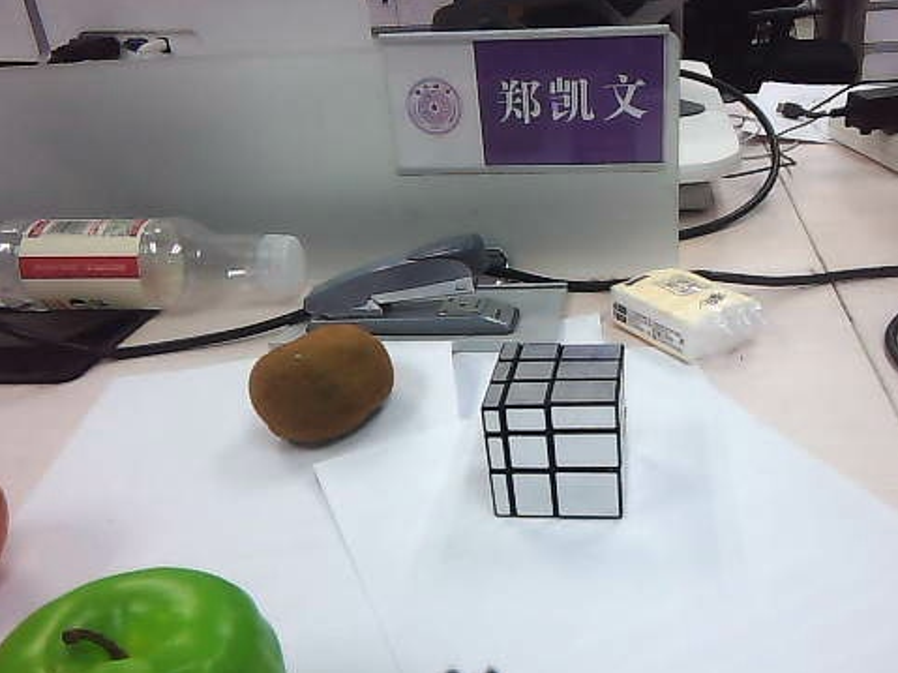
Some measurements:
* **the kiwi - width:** 70 mm.
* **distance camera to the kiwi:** 428 mm.
